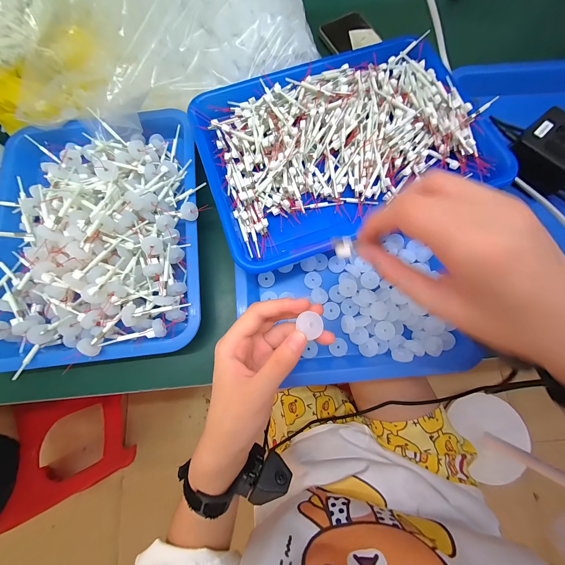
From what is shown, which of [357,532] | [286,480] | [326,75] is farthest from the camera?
[326,75]

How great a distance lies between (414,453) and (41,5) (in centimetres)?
79.1

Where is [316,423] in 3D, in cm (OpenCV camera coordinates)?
(6.2, 26.1, 43.9)

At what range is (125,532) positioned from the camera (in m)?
0.896

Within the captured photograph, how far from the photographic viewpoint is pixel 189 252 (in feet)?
0.935

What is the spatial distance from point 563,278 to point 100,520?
1474 mm

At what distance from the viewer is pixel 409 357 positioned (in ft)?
0.833

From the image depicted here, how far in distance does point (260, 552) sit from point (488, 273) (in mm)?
341

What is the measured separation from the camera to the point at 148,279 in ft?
0.898

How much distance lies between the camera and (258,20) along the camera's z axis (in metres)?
0.287

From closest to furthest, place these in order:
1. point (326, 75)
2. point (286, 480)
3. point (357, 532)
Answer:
1. point (286, 480)
2. point (357, 532)
3. point (326, 75)

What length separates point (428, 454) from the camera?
0.369 meters

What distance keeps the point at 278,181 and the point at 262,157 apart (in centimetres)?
3.7

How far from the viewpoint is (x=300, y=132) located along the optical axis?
283mm

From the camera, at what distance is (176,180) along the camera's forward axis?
307 millimetres

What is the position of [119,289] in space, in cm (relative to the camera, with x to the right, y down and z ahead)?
(-17.3, 0.7, 25.3)

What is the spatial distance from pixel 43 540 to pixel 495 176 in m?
1.676

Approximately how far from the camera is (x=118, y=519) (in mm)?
905

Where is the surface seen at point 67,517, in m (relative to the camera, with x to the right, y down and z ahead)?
(-0.815, 0.891, 0.899)

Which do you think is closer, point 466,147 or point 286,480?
point 286,480

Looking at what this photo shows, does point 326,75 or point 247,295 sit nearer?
point 247,295

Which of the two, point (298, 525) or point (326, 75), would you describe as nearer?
point (298, 525)

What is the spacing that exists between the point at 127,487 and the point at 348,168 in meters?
1.318
